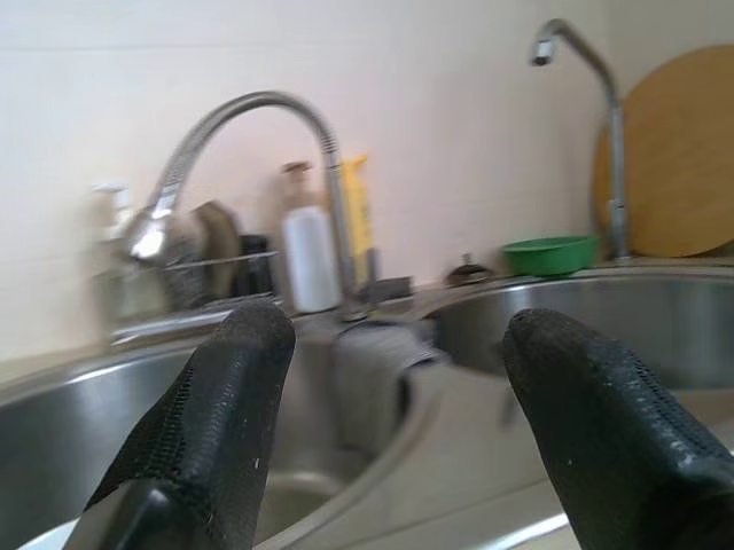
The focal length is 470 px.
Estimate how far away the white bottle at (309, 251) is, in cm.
60.2
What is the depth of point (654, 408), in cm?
6.3
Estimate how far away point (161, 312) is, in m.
0.547
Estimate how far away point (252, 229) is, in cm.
61.6
